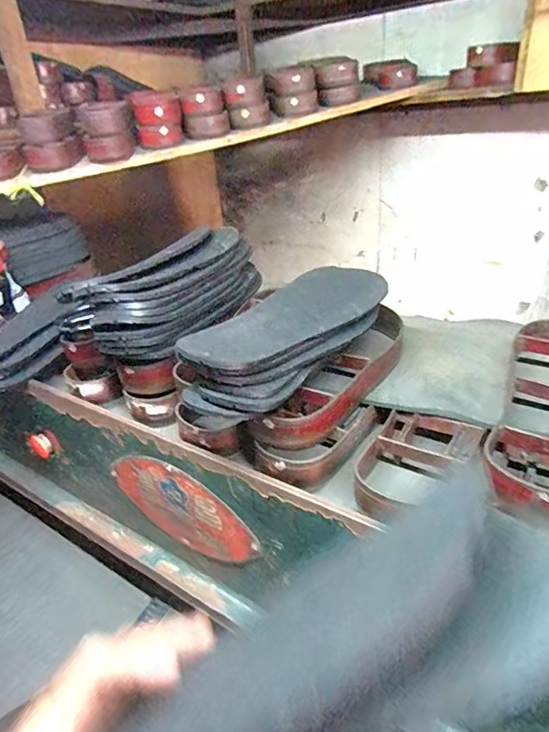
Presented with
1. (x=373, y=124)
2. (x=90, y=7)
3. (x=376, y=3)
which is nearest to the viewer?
(x=90, y=7)

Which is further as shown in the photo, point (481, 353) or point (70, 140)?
point (70, 140)

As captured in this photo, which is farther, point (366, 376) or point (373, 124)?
point (373, 124)

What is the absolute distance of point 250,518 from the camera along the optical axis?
48.6cm

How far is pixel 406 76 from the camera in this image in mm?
1058

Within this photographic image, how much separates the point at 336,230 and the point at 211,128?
0.837 meters

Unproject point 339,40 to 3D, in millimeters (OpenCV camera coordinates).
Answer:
(188, -945, 1361)

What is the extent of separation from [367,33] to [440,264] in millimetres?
701

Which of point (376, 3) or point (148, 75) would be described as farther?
point (148, 75)

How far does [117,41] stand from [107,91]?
248mm

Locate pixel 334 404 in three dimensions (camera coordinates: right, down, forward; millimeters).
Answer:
(59, 38, 465)

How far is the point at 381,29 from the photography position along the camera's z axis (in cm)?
130.4

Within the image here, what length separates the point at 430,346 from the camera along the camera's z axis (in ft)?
2.018

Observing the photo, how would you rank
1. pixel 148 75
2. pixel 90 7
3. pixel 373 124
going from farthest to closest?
pixel 148 75 > pixel 373 124 > pixel 90 7

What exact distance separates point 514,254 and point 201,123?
99.4cm

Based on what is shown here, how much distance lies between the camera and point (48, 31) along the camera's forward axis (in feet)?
3.522

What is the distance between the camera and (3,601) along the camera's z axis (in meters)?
0.697

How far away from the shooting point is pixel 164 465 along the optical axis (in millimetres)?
543

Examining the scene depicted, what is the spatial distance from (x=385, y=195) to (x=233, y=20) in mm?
663

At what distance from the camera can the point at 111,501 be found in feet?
2.224

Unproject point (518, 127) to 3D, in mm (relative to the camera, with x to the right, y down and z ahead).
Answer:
(628, -613, 1207)

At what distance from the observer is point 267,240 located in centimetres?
185.0

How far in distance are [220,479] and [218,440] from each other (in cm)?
4.4
